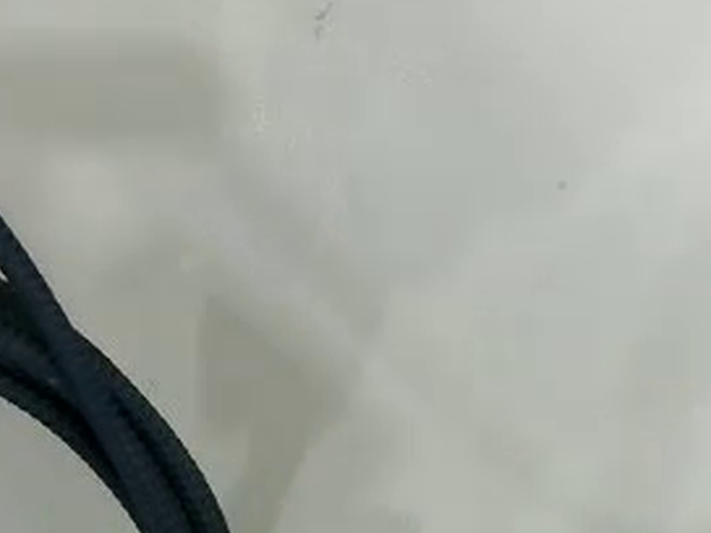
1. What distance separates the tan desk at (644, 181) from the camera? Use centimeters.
~18.5 cm.
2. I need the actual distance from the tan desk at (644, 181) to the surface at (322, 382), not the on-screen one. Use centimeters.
~7.6 cm.
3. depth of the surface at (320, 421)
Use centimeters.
~18.2 cm.
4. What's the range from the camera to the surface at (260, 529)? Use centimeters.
~18.4 cm.
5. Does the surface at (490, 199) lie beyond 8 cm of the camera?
Yes.
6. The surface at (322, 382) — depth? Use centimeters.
~18.1 cm.
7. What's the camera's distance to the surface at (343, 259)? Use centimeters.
~17.7 cm.
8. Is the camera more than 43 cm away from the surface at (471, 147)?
No.
